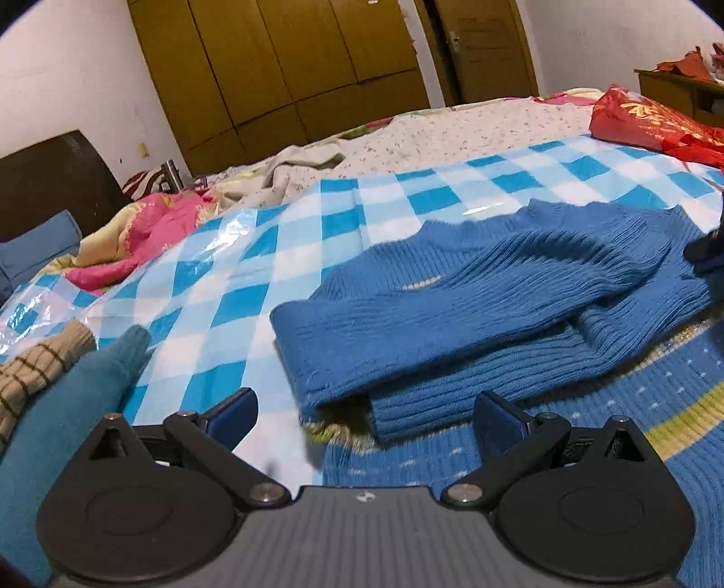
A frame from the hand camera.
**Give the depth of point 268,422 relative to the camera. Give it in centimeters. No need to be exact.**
20cm

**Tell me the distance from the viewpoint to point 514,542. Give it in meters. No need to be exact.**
0.04m

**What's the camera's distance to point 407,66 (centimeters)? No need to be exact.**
173cm

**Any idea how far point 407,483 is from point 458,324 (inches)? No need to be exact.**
4in

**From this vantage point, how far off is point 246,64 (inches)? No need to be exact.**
63in

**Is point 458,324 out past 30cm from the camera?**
No

